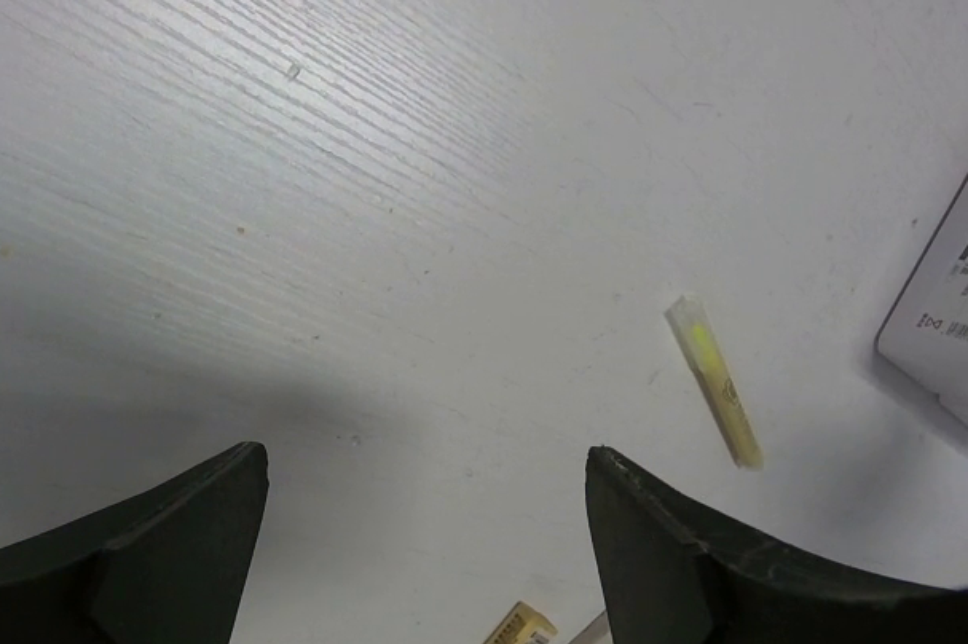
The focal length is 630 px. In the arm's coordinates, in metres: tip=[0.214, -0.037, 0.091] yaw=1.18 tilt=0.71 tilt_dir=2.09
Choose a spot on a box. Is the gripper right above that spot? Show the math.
Box: at (924, 335)
Going straight down, the gripper lands at: (322, 365)
Error right in the image ≈ 0.327 m
Error up in the image ≈ -0.022 m (measured in the arm's xy plane; from this camera angle, the point appears above the landing spot)
Image right, in the arm's axes = (cos(yaw), sin(yaw)) = (cos(1.18), sin(1.18)) = (0.381, 0.925)
Image up, in the arm's axes = (-sin(yaw), cos(yaw)) = (-0.925, 0.381)
Move = error right · image right + error up · image up = 0.327 · (0.381, 0.925) + (-0.022) · (-0.925, 0.381) = (0.145, 0.294) m
Goal = tip + move = (0.214, -0.037) + (0.145, 0.294) = (0.359, 0.257) m
Distance to move = √(0.145² + 0.294²) = 0.328 m
Lined up (within 0.02 m)? 0.328 ≥ 0.02, so no
